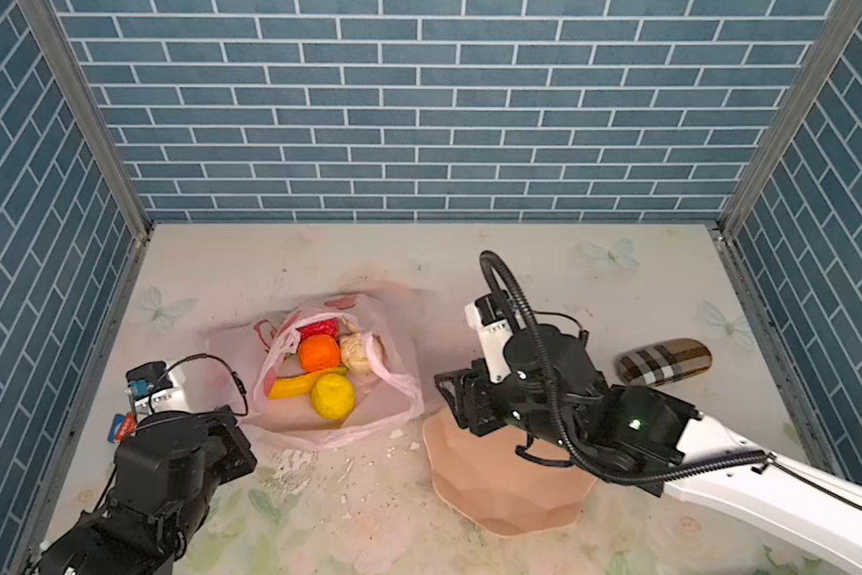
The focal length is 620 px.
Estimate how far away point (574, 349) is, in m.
0.54
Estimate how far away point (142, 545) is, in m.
0.51
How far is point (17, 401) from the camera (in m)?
0.89
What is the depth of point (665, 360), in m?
1.00
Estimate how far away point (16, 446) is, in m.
0.88
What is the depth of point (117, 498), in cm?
50.2
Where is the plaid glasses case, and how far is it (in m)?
(662, 361), 0.992 m
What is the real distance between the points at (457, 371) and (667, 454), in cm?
23.1
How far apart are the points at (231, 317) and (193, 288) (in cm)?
10.7
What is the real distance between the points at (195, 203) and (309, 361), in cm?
46.6
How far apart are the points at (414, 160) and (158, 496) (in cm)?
79.0
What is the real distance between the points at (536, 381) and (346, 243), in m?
0.72
